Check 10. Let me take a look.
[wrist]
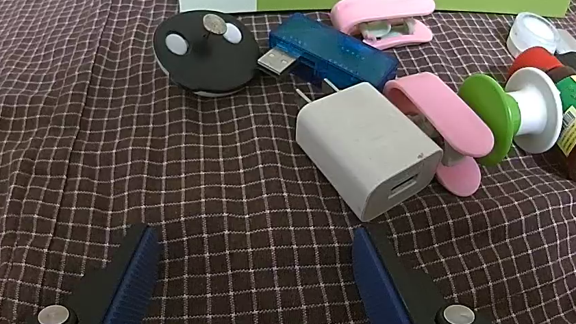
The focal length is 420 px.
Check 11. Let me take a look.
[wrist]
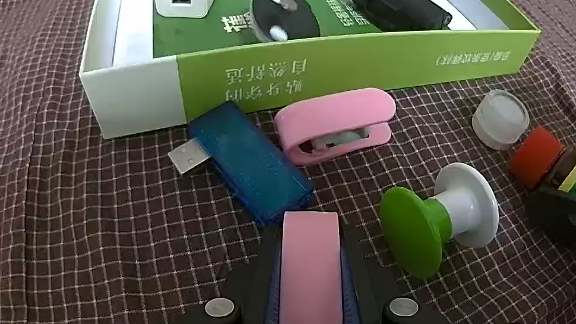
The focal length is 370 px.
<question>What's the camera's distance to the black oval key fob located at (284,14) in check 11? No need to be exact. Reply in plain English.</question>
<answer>The camera is separated from the black oval key fob located at (284,14) in check 11 by 173 mm.</answer>
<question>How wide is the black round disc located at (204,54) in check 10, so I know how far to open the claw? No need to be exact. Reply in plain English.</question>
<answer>The width across the black round disc located at (204,54) in check 10 works out to 43 mm.</answer>
